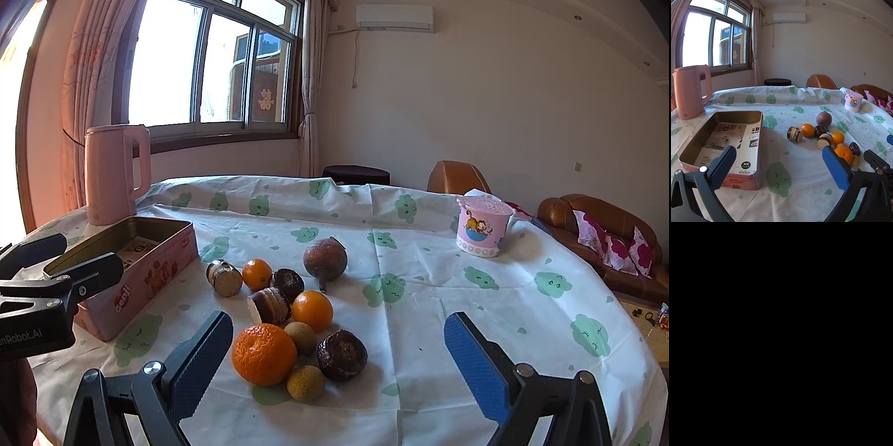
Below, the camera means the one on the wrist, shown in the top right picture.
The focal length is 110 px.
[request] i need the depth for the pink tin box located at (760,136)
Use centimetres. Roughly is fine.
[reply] 19 centimetres
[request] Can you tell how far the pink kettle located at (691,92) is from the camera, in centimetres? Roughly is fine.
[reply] 29 centimetres
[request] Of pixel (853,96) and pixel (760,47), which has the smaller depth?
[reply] pixel (853,96)
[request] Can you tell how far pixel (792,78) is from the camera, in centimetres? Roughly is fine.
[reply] 249 centimetres
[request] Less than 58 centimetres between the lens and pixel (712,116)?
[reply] yes
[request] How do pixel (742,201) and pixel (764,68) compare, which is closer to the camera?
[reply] pixel (742,201)
